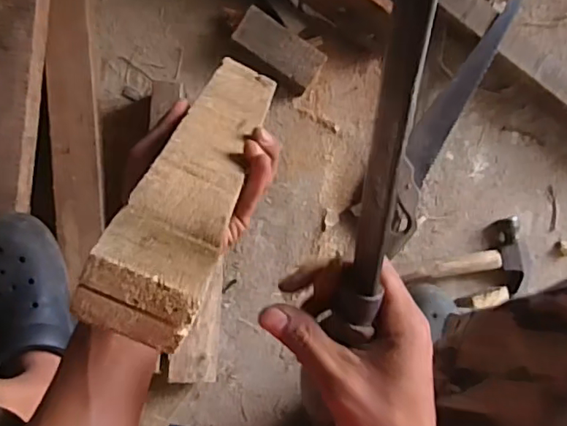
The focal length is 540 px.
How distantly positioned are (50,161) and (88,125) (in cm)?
6.8

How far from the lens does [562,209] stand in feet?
2.763

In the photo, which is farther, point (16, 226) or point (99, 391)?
point (16, 226)

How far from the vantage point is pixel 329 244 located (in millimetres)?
789

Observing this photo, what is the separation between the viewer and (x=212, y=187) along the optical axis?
340mm

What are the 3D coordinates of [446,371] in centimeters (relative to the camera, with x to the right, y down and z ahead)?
(13.7, 13.4, 45.5)

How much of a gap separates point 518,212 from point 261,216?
1.333 ft

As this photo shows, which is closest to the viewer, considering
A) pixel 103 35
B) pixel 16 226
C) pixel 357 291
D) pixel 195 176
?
pixel 357 291

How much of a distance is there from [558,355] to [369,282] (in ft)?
0.599

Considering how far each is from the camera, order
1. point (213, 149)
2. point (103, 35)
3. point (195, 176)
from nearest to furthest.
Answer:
1. point (195, 176)
2. point (213, 149)
3. point (103, 35)

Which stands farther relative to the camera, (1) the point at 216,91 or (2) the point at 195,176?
(1) the point at 216,91

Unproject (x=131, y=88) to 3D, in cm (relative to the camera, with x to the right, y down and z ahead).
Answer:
(-21.3, -17.4, 75.8)

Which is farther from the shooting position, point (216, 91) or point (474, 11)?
point (474, 11)

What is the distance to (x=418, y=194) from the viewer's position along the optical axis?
2.577 ft

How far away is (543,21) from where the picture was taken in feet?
2.814

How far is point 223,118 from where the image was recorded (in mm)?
419

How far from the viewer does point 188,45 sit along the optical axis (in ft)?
2.536

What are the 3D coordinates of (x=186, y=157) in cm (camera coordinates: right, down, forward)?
(-6.3, -3.6, 35.2)

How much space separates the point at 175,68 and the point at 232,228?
0.448 m

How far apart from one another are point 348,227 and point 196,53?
33.3cm

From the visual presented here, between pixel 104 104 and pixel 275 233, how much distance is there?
299 mm

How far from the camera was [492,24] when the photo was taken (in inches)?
31.03

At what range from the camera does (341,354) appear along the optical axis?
0.300m
